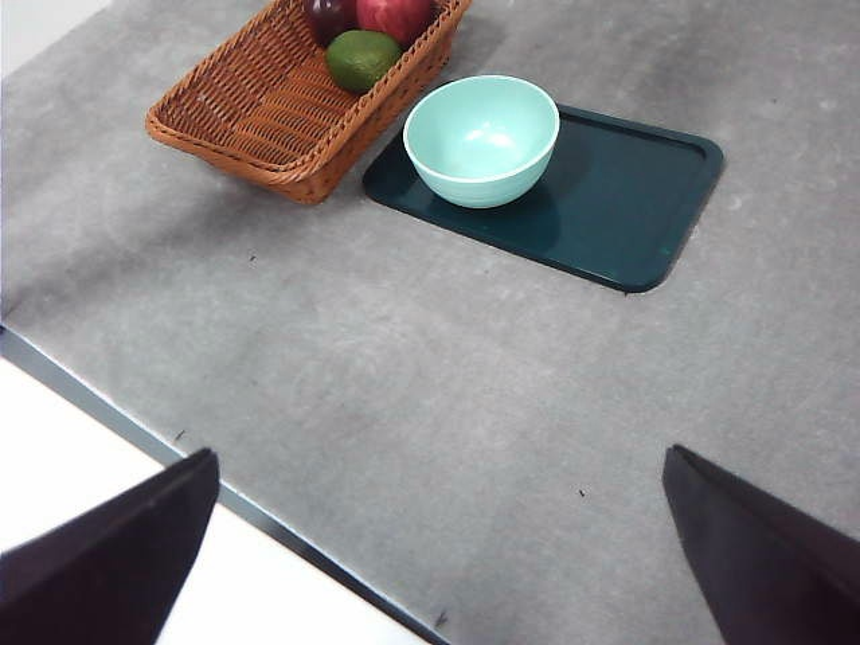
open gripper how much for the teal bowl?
Around 0.115m
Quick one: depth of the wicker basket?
Around 0.596m
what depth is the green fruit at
Around 0.542m
